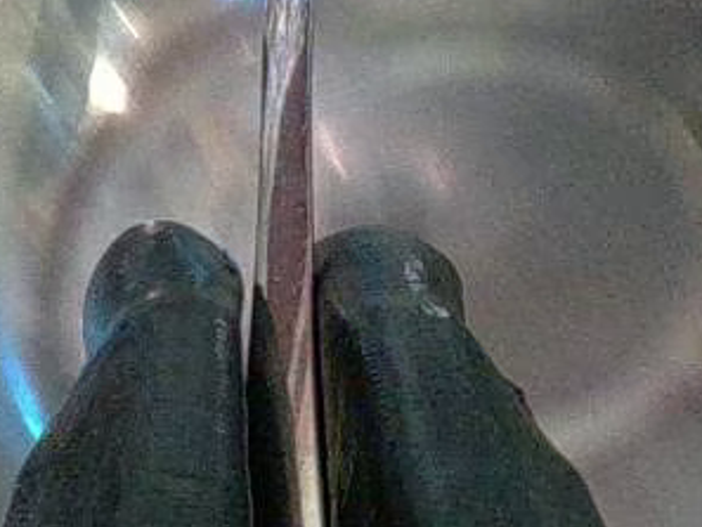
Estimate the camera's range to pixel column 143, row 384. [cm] 7.0 centimeters.
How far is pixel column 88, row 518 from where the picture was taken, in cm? 6.0 centimeters.
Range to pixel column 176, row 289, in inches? 3.3 inches.
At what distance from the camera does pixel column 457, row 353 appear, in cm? 7.6 centimeters.
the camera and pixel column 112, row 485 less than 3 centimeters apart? No.
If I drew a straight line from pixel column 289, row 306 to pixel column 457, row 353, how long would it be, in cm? 2.0 centimeters.
